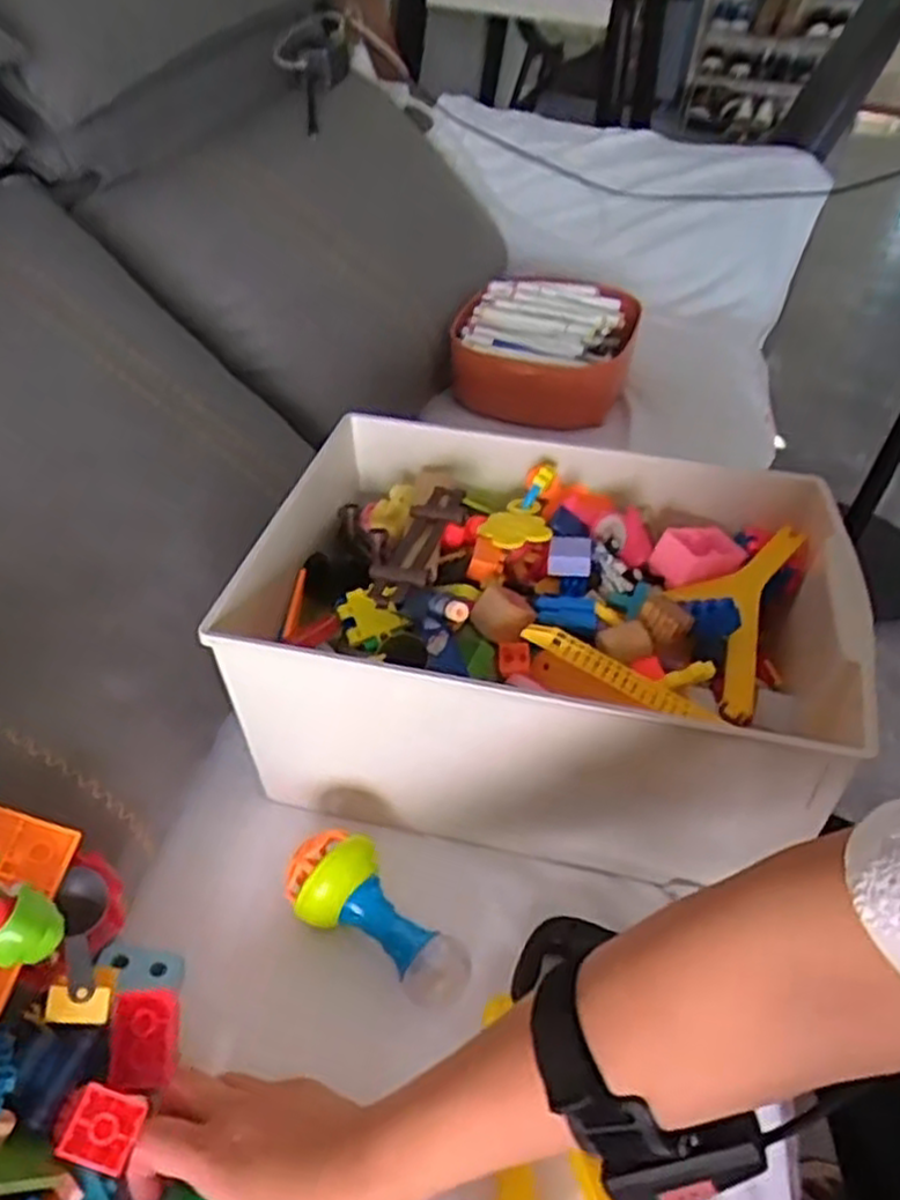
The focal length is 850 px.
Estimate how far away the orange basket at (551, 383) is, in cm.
113.8
